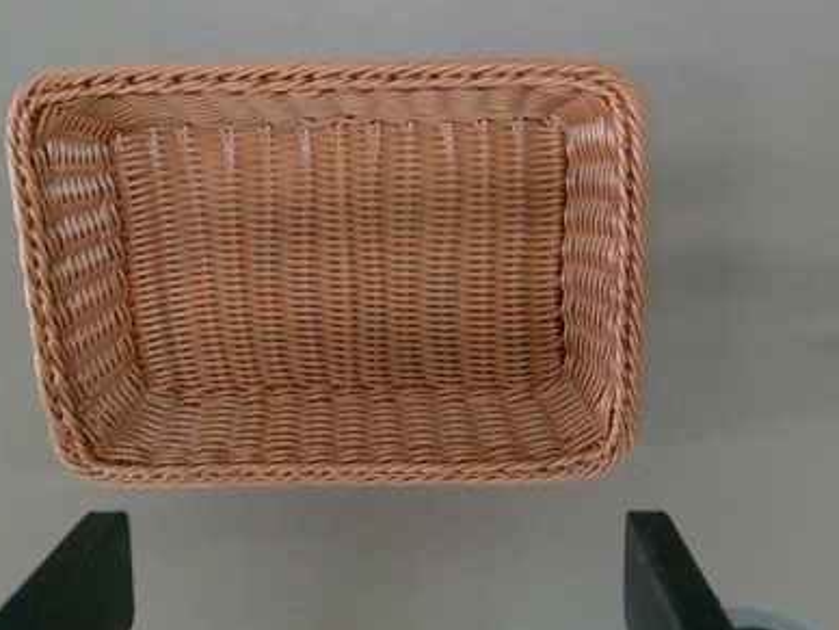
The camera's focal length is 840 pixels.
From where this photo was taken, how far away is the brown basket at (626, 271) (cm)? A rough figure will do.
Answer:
46 centimetres
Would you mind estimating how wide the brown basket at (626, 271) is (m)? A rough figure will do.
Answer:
0.24 metres
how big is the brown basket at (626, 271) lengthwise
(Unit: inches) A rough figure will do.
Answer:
13 inches
